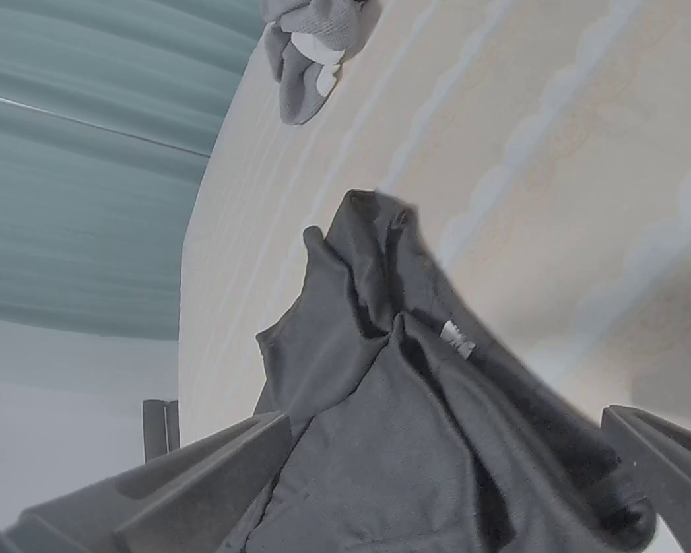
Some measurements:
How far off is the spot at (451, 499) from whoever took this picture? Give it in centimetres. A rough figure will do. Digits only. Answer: 13
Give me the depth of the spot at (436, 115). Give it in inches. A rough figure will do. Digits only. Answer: 7
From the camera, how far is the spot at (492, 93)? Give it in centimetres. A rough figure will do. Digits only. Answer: 15
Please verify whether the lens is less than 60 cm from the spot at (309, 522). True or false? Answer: true
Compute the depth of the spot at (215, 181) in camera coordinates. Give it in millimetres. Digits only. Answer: 984
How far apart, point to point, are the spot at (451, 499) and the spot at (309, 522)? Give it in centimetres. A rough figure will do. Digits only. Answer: 16
